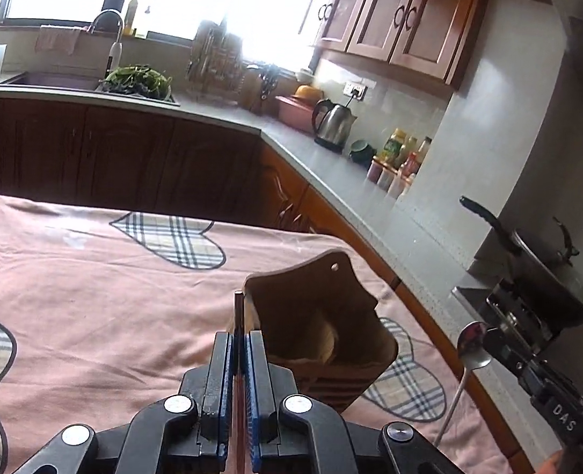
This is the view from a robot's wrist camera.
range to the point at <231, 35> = 142 cm
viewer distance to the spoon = 22 cm
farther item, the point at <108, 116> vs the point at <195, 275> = The point at <108, 116>
